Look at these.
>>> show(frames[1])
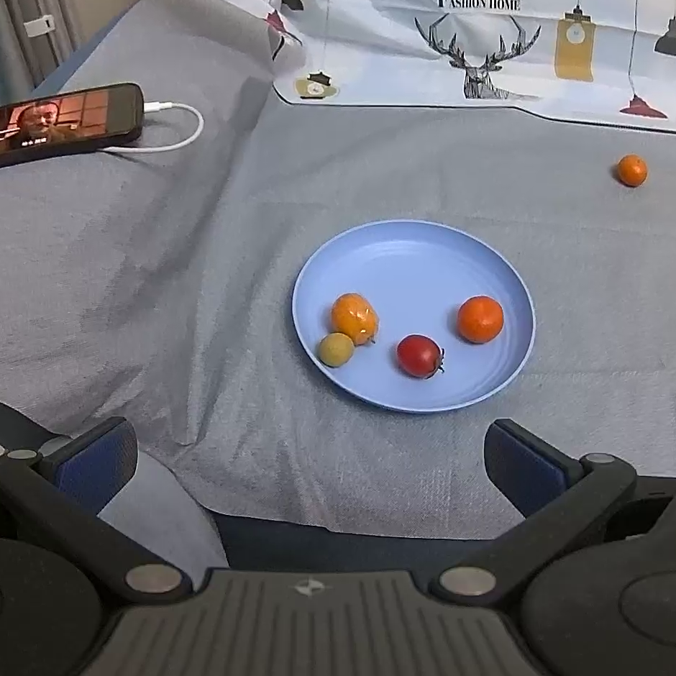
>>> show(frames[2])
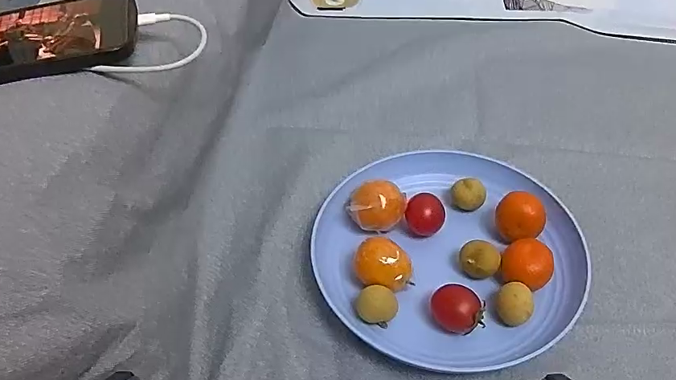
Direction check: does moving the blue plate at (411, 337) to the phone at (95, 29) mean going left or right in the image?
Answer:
left
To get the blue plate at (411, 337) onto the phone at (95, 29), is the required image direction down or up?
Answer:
up
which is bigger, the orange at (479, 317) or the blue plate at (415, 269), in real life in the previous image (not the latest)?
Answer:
blue plate
